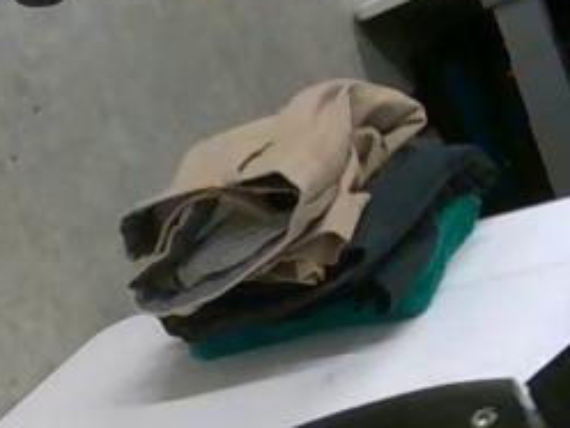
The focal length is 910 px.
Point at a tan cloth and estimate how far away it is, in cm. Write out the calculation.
Pixel: (265, 196)
Opposite edges: (141, 270), (413, 136)
Span in the image = √((413 - 141)² + (270 - 136)²) = 303 px
Physical span ≈ 22.4 cm
Distance = focal length × physical span / span in the image = 910 × 22.4 / 303 = 67.3 cm
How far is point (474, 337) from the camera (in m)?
0.56
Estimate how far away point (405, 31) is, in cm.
189.9
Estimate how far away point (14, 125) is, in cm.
96.5
